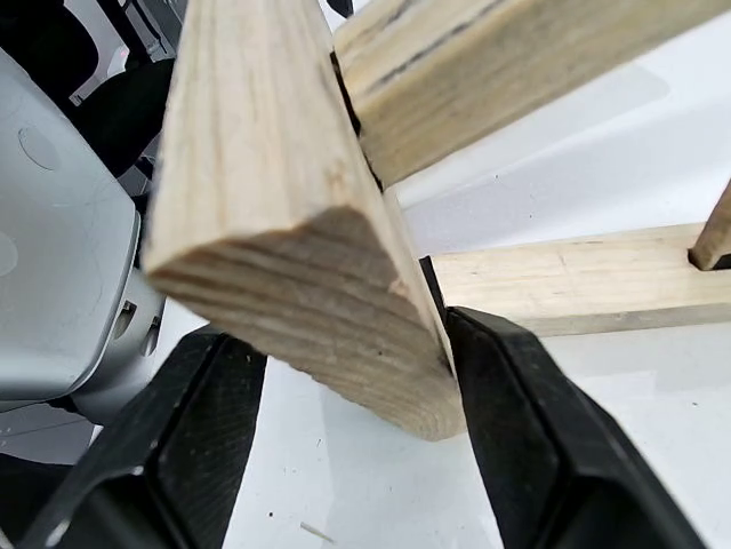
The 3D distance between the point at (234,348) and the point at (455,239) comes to 0.150 m.
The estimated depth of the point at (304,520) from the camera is 0.143 m.
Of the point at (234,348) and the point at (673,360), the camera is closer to the point at (234,348).
